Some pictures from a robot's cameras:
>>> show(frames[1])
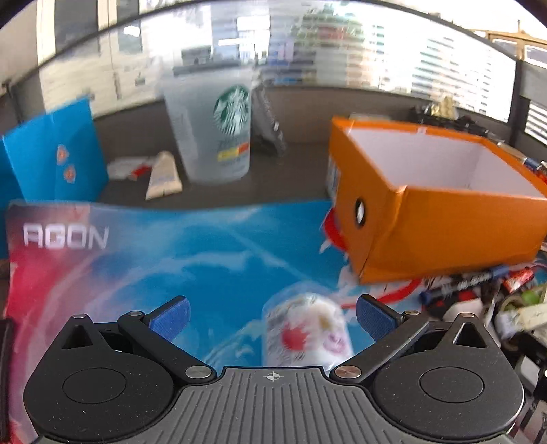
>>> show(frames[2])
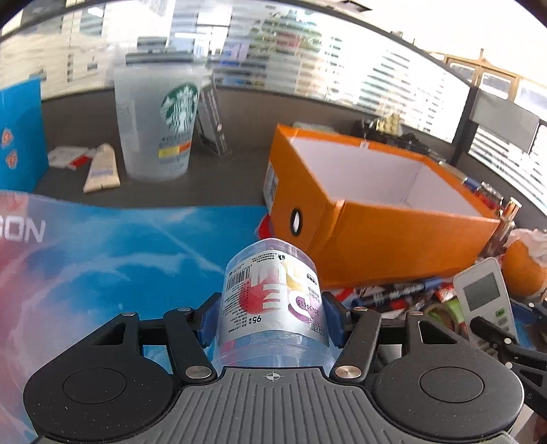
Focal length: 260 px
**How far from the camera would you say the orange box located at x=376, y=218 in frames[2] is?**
199 millimeters

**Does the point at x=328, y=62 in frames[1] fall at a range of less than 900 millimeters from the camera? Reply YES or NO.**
YES

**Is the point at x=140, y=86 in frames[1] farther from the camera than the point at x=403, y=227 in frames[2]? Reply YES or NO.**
YES

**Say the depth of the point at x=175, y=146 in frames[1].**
519 millimeters

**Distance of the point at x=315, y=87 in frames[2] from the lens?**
476 millimeters

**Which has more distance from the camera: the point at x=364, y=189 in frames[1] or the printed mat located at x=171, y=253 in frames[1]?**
the printed mat located at x=171, y=253 in frames[1]

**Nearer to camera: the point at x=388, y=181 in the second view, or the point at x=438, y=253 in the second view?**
the point at x=438, y=253 in the second view

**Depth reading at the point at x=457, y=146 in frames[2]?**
612 millimeters

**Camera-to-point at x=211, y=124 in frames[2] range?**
403 millimeters

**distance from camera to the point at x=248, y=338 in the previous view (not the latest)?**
189 millimeters

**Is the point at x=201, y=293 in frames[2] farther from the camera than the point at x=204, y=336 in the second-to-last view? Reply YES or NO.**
YES

